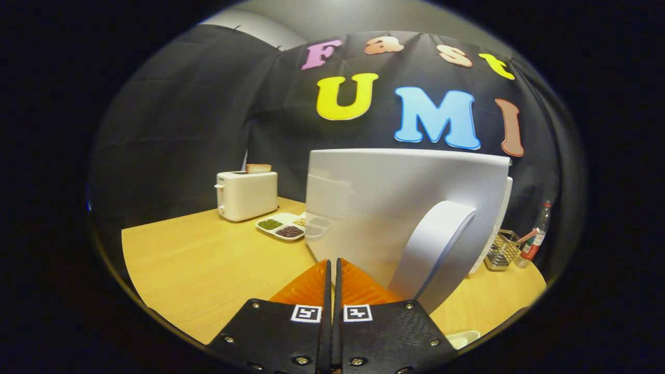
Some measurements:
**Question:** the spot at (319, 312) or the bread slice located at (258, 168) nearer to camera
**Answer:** The spot at (319, 312).

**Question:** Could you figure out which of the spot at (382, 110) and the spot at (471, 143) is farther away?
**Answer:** The spot at (382, 110).

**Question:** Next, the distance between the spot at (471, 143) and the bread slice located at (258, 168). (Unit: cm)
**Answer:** About 75.6 cm.

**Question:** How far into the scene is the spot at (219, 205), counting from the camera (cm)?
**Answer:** About 43.6 cm.

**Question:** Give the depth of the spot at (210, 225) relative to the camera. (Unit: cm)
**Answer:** About 41.3 cm.

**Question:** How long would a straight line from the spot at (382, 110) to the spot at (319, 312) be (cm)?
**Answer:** About 70.0 cm.

